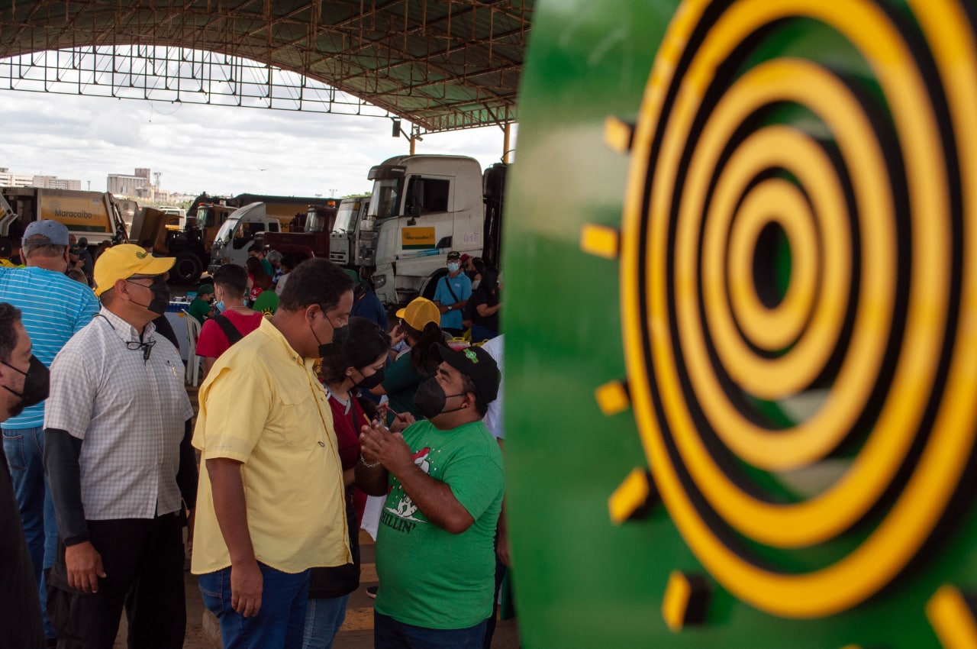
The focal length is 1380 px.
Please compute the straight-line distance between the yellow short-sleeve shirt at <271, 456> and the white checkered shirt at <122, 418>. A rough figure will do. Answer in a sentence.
Taking depth into account, the yellow short-sleeve shirt at <271, 456> and the white checkered shirt at <122, 418> are 0.6 m apart.

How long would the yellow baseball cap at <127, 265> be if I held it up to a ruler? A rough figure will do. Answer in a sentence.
Physically, the yellow baseball cap at <127, 265> is about 0.3 m in length.

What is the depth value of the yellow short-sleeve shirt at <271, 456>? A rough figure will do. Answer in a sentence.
The camera sees the yellow short-sleeve shirt at <271, 456> at a depth of 3.8 m.

